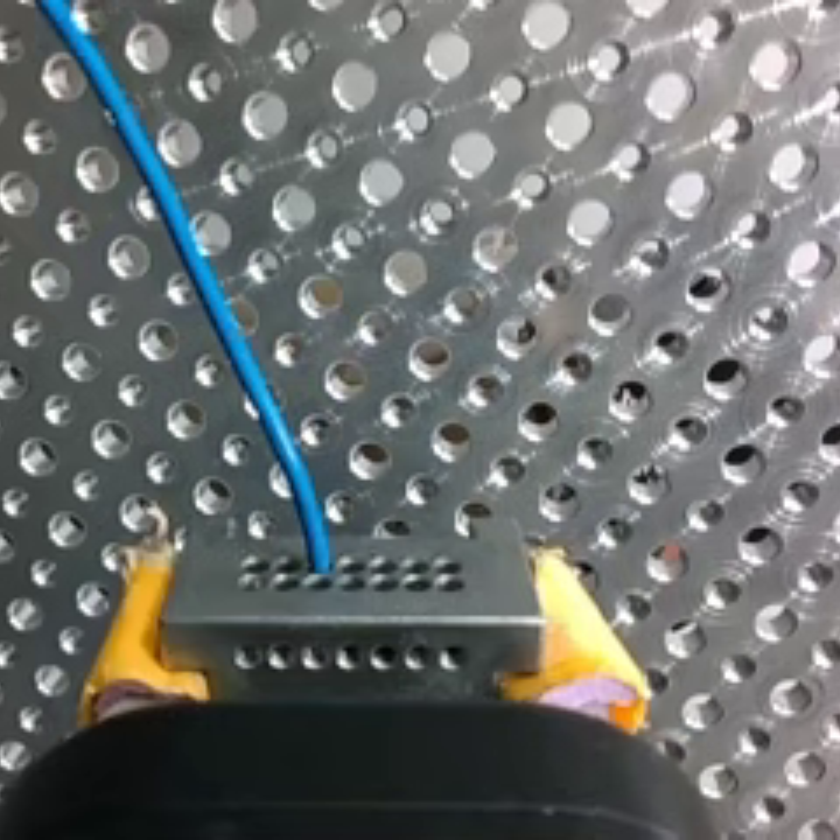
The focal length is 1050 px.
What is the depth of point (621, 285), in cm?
22.4
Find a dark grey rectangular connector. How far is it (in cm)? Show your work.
Position in the image: (407, 624)
Edge pixels: (162, 629), (536, 611)
Span in pixels = √((536 - 162)² + (629 - 611)²) = 374 px
True span ≈ 4.0 cm
Depth = focal length · true span / span in pixels = 1050 · 4.0 / 374 = 11.2 cm
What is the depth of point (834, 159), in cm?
21.0
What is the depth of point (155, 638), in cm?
12.0
